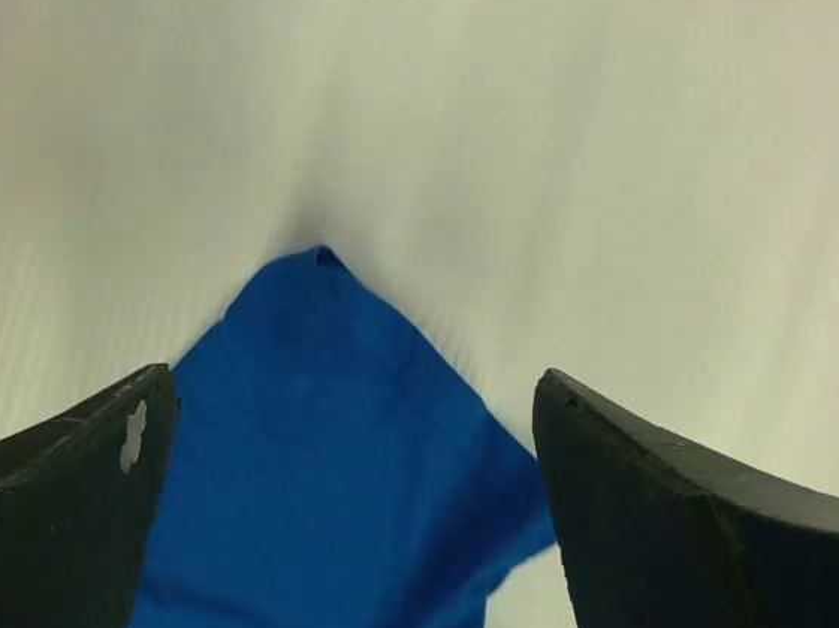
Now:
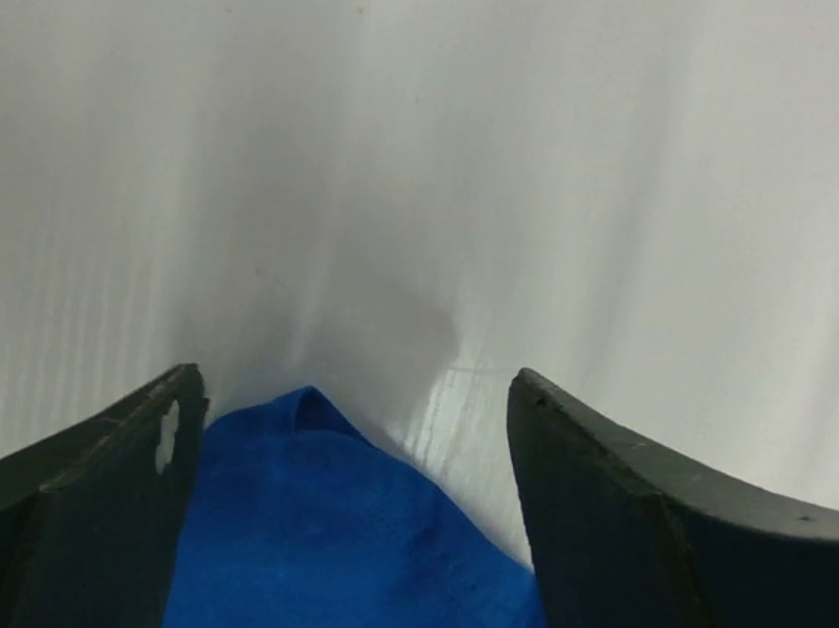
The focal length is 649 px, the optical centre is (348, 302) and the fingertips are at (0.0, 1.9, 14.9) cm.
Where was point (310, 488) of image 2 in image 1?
[323, 318]
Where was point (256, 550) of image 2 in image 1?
[284, 363]
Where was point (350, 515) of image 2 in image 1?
[352, 346]
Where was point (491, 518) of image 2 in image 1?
[453, 351]
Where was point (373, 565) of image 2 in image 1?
[370, 384]
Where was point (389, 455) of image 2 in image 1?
[379, 297]
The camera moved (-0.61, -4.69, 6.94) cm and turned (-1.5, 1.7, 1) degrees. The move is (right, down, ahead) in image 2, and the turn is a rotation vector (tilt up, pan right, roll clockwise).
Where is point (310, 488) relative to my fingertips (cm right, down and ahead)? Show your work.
Same point in image 1: (323, 318)
Lens distortion: small
Without the rotation = (323, 318) rotated by (1.5, -1.7, -1) degrees = (304, 302)
Disparity in y = 302 - 488 = -186 px
Pixels from centre = 302 - 302 = 0 px
Depth = (focal length · move down - pixels from centre · move ahead) / disparity = (649 · (-4.69) - 0 · 6.94) / (-186) = (-3043.81 - 0) / (-186) = -3043.81 / (-186) = 16.4 cm
Right of the camera = (x - centre x) · depth / focal length = (310 - 348) · 16.4 / 649 = -1.0 cm
Down from the camera = (y - centre y) · depth / focal length = (488 - 302) · 16.4 / 649 = 4.7 cm
Offset = (right, down, depth) - fingertips = (-1.0, 4.7, 16.4) - (0.0, 1.9, 14.9) = (-1.0, 2.8, 1.5) cm
Would the fingertips close on that exact spot? no
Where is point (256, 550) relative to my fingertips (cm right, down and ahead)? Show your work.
Same point in image 1: (284, 363)
Lens distortion: small
Without the rotation = (284, 363) rotated by (1.5, -1.7, -1) degrees = (266, 347)
Disparity in y = 347 - 550 = -203 px
Pixels from centre = 347 - 302 = 45 px
Depth = (focal length · move down - pixels from centre · move ahead) / disparity = (649 · (-4.69) - 45 · 6.94) / (-203) = (-3043.81 - 312.3) / (-203) = -3356.11 / (-203) = 16.5 cm
Right of the camera = (x - centre x) · depth / focal length = (256 - 348) · 16.5 / 649 = -2.3 cm
Down from the camera = (y - centre y) · depth / focal length = (550 - 302) · 16.5 / 649 = 6.3 cm
Offset = (right, down, depth) - fingertips = (-2.3, 6.3, 16.5) - (0.0, 1.9, 14.9) = (-2.3, 4.4, 1.6) cm
Would the fingertips close on that exact spot? no
